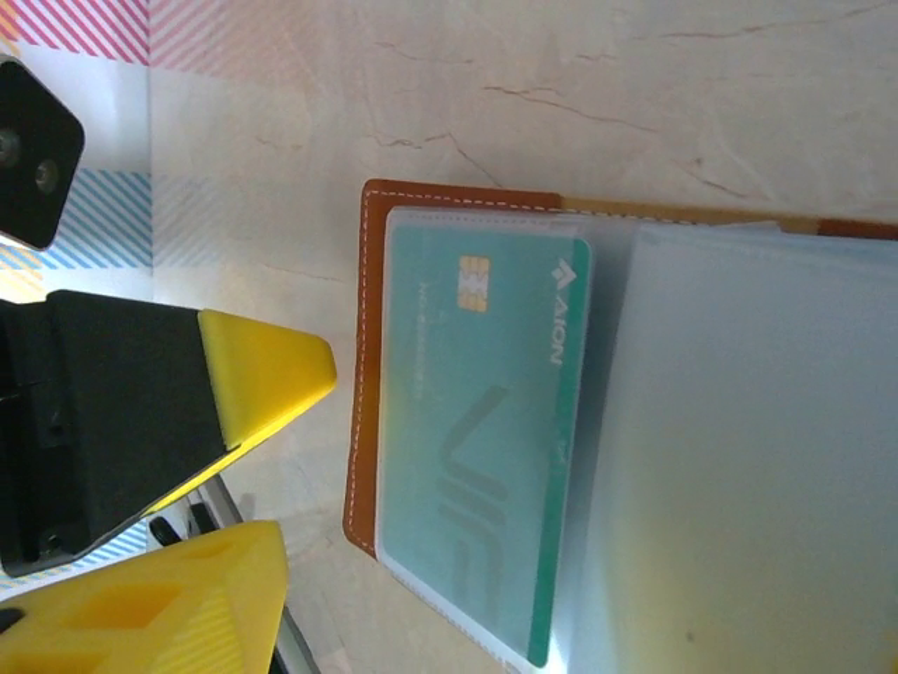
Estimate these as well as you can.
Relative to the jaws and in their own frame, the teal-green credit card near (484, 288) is 0.7 cm to the right, 3.3 cm up and 3.4 cm forward.
